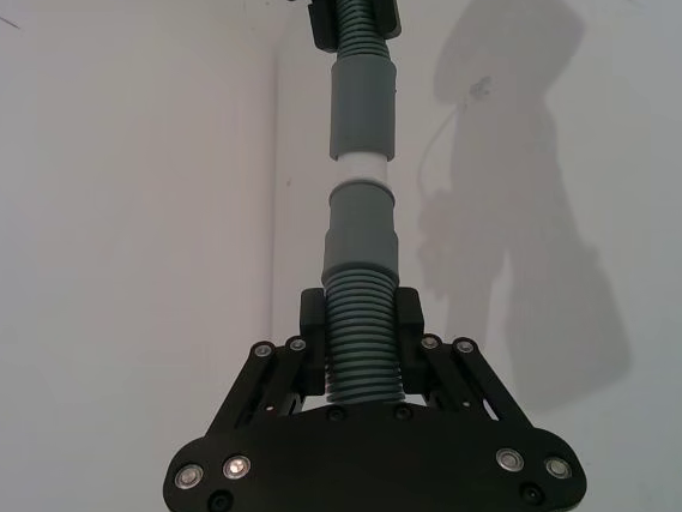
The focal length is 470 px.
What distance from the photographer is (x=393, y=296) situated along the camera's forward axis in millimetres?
164

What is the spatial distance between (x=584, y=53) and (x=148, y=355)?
0.458 metres

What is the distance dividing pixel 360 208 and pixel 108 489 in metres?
0.404

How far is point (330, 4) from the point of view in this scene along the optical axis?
20.5cm

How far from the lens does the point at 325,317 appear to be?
16.0 centimetres

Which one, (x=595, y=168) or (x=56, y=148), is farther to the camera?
(x=56, y=148)

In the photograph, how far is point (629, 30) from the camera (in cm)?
27.0

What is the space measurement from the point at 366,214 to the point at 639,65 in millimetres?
202

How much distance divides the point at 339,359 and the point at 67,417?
0.377 meters

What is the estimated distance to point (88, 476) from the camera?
0.417m

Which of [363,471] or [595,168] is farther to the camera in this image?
[595,168]

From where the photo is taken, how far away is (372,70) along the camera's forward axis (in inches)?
7.42

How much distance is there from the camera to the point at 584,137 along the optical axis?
27.4 centimetres

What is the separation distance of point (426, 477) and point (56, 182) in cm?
47.9

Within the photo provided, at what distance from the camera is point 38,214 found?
0.440 meters

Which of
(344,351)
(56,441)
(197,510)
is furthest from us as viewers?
(56,441)

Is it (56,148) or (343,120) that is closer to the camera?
(343,120)

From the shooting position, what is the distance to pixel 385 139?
183 millimetres

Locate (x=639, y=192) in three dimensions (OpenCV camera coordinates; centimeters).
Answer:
(15.4, -3.3, 24.0)

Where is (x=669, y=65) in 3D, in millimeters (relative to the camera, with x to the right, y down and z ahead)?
(174, -101, 246)

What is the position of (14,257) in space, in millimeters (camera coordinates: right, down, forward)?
(-293, 1, 421)

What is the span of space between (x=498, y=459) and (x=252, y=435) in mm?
56

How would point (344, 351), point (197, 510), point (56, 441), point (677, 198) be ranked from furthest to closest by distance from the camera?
1. point (56, 441)
2. point (677, 198)
3. point (344, 351)
4. point (197, 510)
